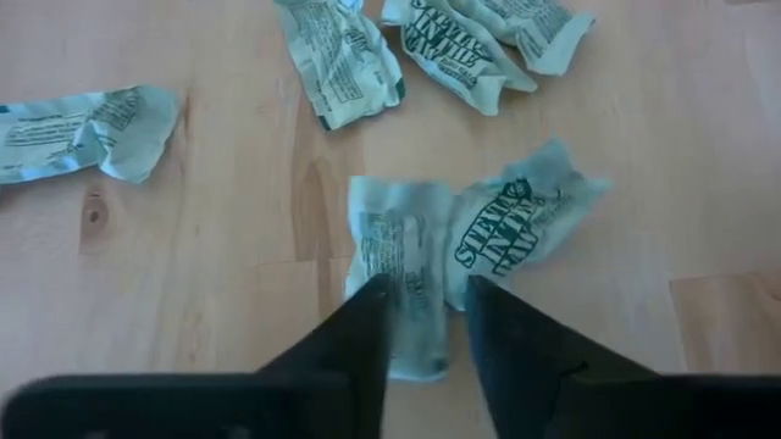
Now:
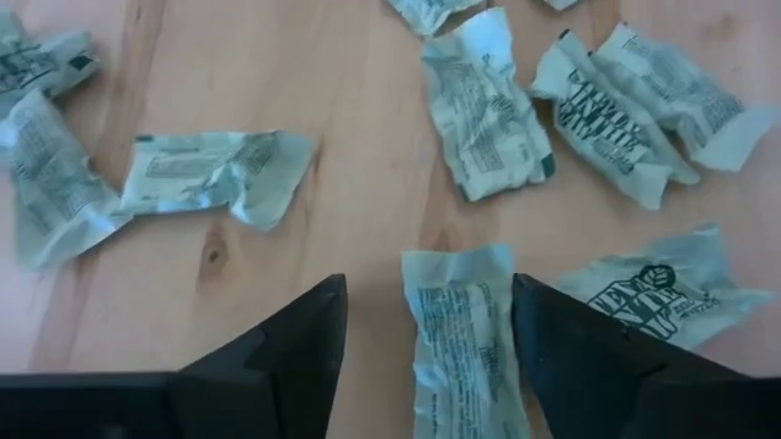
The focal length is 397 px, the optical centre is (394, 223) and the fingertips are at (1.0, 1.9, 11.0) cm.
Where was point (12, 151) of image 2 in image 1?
out of view
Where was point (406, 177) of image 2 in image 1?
[273, 118]
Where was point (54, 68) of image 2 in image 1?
out of view
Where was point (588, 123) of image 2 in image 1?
[434, 45]
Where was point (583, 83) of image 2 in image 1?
[425, 7]
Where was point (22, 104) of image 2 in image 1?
out of view
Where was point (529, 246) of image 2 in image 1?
[392, 166]
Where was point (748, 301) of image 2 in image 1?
[594, 192]
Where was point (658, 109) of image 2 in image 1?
[496, 25]
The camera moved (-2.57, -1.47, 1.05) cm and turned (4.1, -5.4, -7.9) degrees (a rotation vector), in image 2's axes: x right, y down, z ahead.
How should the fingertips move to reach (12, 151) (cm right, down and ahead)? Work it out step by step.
Same point in image 1: out of view, so can't triangulate
Depth ≈ 11.6 cm
Right of the camera = (x - centre x) · depth / focal length = (12 - 394) · 11.6 / 397 = -11.2 cm
Down from the camera = (y - centre y) · depth / focal length = (151 - 223) · 11.6 / 397 = -2.1 cm
From the fingertips = (right, down, depth) - fingertips = (-11.2, -2.1, 11.6) - (1.0, 1.9, 11.0) = (-12.2, -4.0, 0.6) cm
Between the fingers? no
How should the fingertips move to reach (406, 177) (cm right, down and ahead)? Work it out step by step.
Same point in image 1: (273, 118)
Lens distortion: small
Corrected for the turn = (273, 118) rotated by (-4.1, 5.4, 7.9) degrees = (327, 137)
Parallax in x = 327 - 406 = -79 px
Pixels from centre = 327 - 394 = -67 px
Depth = (focal length · move right - pixels from centre · move ahead) / parallax = (397 · (-2.57) - (-67) · 1.05) / (-79) = (-1020.29 - (-70.35)) / (-79) = -949.94 / (-79) = 12.0 cm
Right of the camera = (x - centre x) · depth / focal length = (406 - 394) · 12.0 / 397 = 0.4 cm
Down from the camera = (y - centre y) · depth / focal length = (177 - 223) · 12.0 / 397 = -1.4 cm
From the fingertips = (right, down, depth) - fingertips = (0.4, -1.4, 12.0) - (1.0, 1.9, 11.0) = (-0.6, -3.3, 1.0) cm
Between the fingers? no
